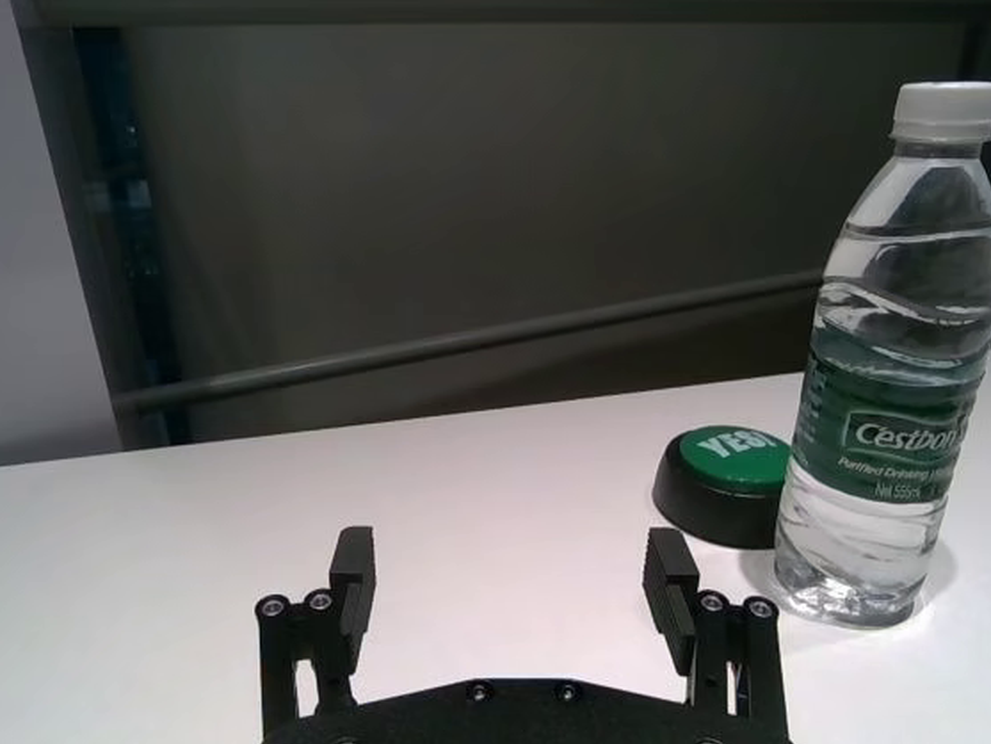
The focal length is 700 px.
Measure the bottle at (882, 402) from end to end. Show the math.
Real span ≈ 22.6 cm
Opposite edges: (826, 620), (966, 83)
Apparent span = √((966 - 826)² + (620 - 83)²) = 555 px
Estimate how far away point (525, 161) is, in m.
0.947
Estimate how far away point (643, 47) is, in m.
0.948
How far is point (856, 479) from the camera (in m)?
0.283
